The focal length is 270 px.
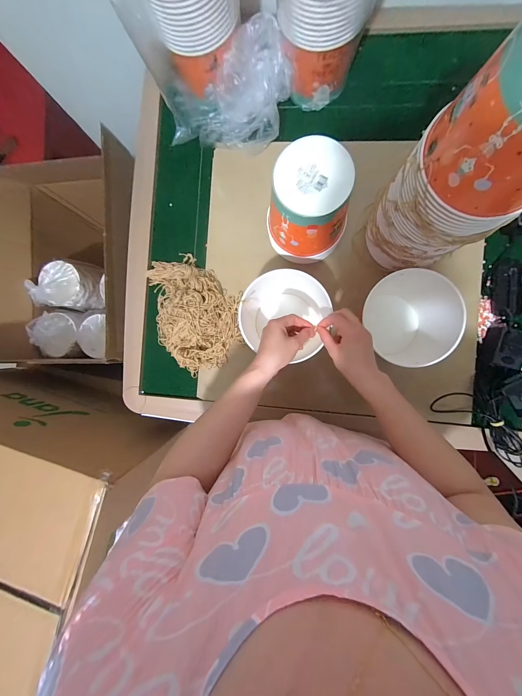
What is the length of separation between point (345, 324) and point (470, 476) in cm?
26.2

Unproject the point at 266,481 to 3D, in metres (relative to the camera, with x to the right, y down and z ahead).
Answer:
(0.006, 0.146, 0.291)

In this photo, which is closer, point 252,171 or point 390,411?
point 390,411

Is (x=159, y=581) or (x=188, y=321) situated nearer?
(x=159, y=581)

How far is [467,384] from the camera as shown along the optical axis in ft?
1.86

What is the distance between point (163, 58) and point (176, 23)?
0.295ft

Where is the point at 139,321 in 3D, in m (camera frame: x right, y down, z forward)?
(-0.286, -0.063, 0.625)

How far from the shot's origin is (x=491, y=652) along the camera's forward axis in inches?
6.52

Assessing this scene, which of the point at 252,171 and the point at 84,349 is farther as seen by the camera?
the point at 84,349

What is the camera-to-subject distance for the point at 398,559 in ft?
0.71

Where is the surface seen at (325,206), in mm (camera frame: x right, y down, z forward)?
(101, -223, 418)

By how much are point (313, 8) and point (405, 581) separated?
2.409 feet

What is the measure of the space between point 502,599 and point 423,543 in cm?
5.3

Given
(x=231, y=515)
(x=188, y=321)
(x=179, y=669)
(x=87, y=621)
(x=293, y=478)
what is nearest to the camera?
(x=179, y=669)

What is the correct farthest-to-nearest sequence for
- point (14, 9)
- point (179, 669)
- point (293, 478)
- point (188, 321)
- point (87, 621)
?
point (14, 9) → point (188, 321) → point (293, 478) → point (87, 621) → point (179, 669)

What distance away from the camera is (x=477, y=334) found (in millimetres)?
562

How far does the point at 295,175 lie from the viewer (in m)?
0.43

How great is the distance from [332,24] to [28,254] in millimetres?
1230

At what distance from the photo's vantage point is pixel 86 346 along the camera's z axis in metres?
0.97

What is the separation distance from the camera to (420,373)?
59.9 cm

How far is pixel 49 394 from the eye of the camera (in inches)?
30.69

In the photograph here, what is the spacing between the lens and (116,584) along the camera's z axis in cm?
20.6

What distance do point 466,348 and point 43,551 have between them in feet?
3.53
